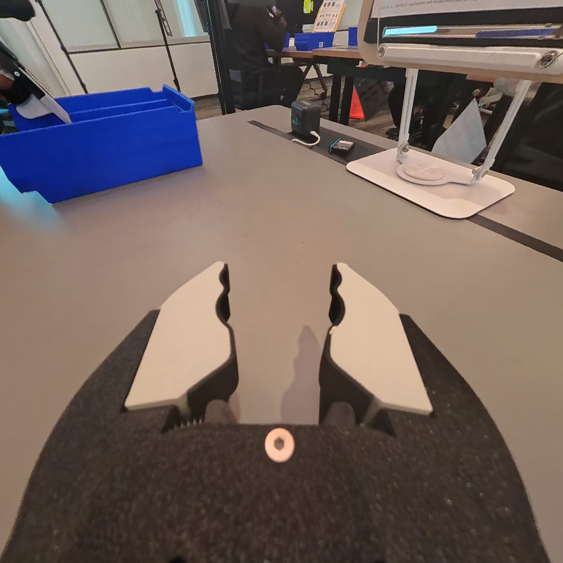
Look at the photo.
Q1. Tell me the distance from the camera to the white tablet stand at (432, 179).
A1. About 38 cm.

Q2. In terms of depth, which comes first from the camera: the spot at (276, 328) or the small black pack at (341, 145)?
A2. The spot at (276, 328).

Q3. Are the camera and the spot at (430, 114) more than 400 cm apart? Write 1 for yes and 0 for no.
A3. 0

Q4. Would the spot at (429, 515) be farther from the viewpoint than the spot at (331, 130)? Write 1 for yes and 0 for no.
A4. 0

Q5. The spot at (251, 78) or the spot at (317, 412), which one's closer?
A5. The spot at (317, 412).

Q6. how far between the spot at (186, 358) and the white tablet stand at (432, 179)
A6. About 45 cm.

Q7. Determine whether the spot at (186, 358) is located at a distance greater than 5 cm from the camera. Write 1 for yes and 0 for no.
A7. 1

